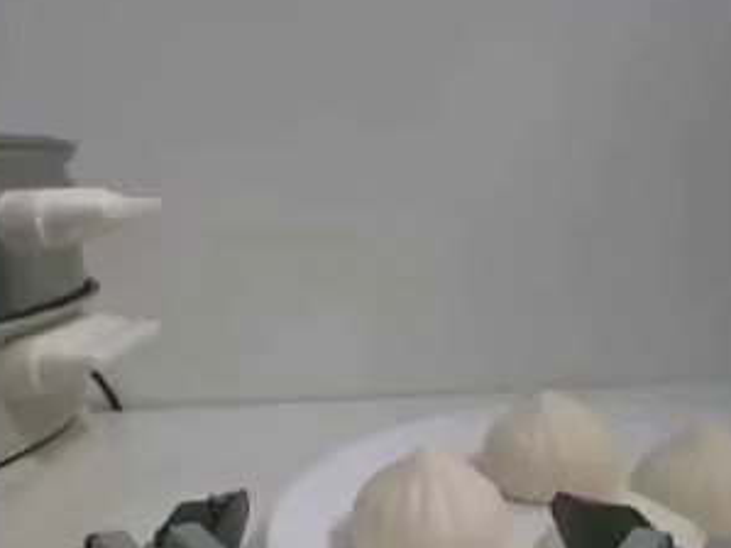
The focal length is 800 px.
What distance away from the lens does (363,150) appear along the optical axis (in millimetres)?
676

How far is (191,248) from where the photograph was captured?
2.280 feet

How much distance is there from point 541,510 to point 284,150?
368 millimetres

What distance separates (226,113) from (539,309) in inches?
12.34

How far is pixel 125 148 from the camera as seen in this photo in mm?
684

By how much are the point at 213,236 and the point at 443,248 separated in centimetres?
19.8

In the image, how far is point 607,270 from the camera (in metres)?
0.688

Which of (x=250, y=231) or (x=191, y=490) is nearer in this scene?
(x=191, y=490)

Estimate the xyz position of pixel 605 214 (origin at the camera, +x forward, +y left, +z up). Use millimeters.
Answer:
(681, -203, 50)

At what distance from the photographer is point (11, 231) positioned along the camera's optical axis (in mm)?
330

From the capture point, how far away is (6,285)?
0.331 m

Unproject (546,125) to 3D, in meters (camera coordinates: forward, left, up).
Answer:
(0.671, -0.150, 0.122)

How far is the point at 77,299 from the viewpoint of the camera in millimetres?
379

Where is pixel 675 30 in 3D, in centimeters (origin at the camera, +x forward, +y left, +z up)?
(65.7, -25.1, 19.6)

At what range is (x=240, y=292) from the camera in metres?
0.699

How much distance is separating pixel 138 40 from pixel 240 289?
223 mm

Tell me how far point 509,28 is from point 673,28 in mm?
132

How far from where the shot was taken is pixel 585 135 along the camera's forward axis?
67.1 centimetres

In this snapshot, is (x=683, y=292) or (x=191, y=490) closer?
(x=191, y=490)

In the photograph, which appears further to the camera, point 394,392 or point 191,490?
point 394,392

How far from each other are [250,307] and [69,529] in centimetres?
35.4
